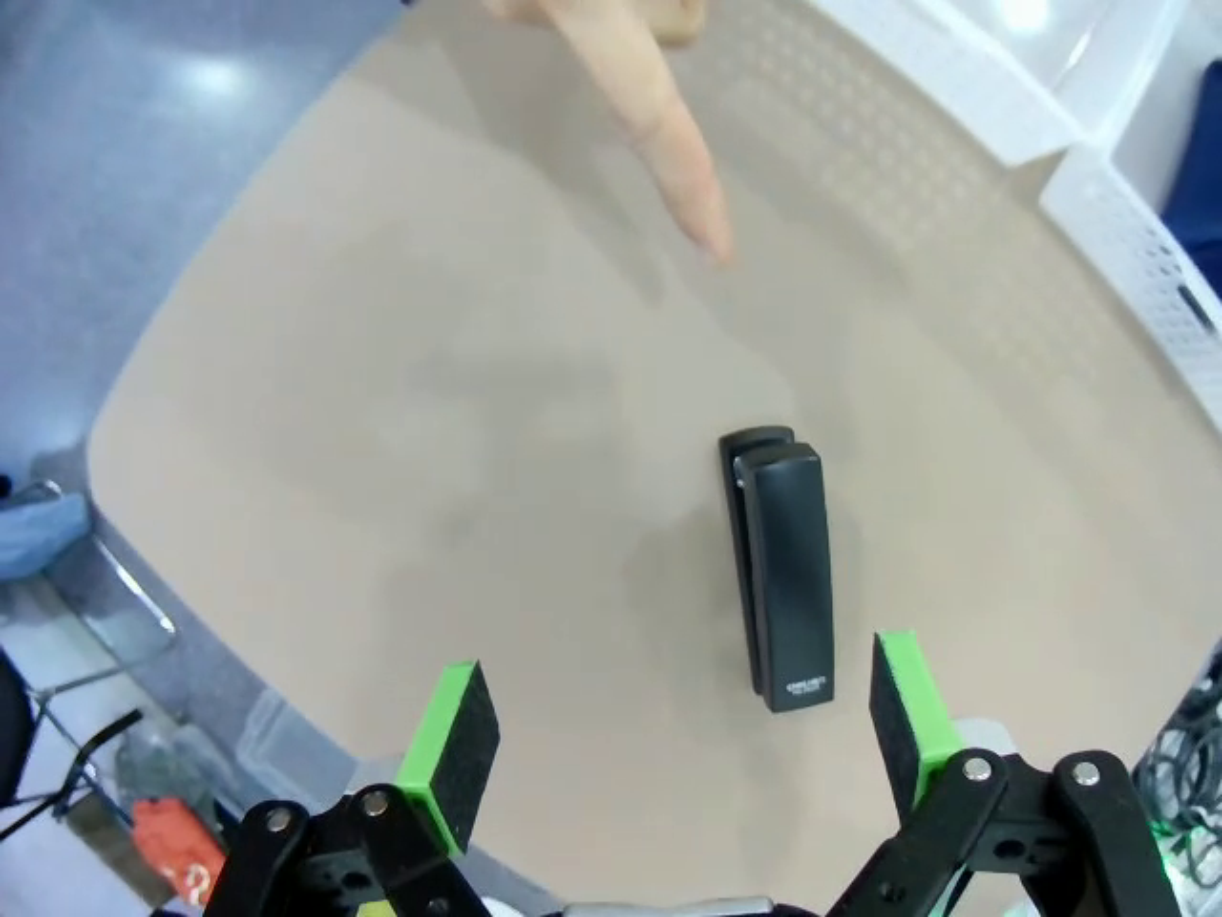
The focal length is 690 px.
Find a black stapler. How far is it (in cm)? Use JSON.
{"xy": [770, 472], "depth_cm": 24.5}
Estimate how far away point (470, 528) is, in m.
0.301
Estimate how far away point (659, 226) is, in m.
0.293
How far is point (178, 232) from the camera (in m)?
1.178
